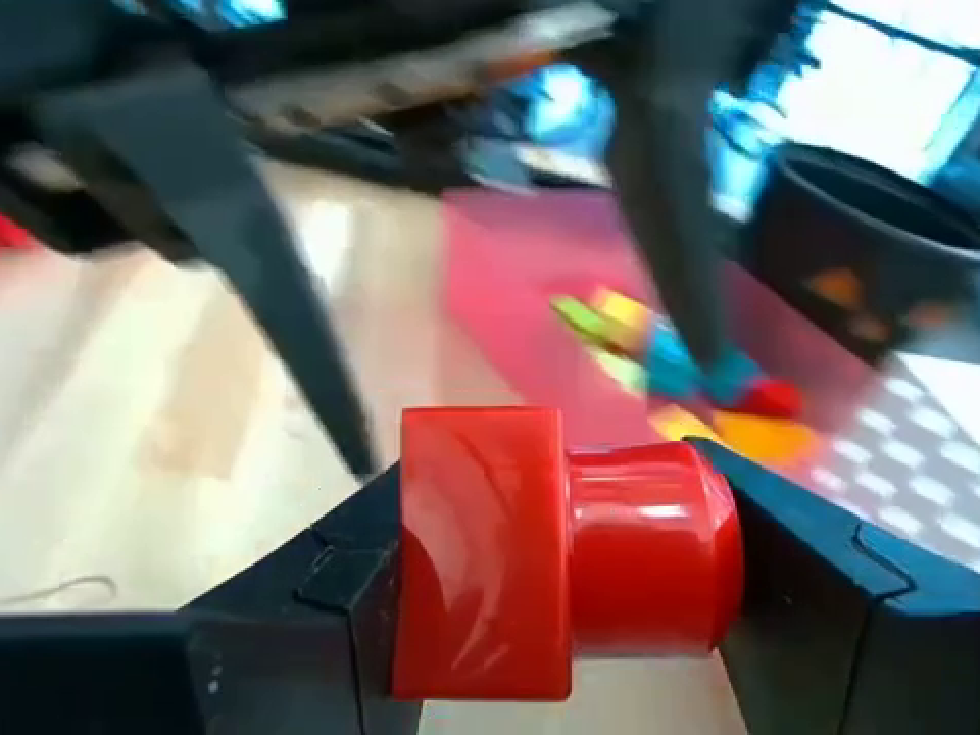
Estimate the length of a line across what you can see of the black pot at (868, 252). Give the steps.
True size ≈ 14.7 cm
Opposite edges: (768, 171), (952, 314)
Apparent size = √((952 - 768)² + (314 - 171)²) = 233 px
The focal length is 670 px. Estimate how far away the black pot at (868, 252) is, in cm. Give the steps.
Depth = focal length × true size / apparent size = 670 × 14.7 / 233 = 42.3 cm
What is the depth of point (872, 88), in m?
3.590
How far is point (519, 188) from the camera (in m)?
0.584
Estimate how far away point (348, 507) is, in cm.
8.0
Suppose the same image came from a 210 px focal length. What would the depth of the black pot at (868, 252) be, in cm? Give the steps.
Depth = focal length × true size / apparent size = 210 × 14.7 / 233 = 13.2 cm
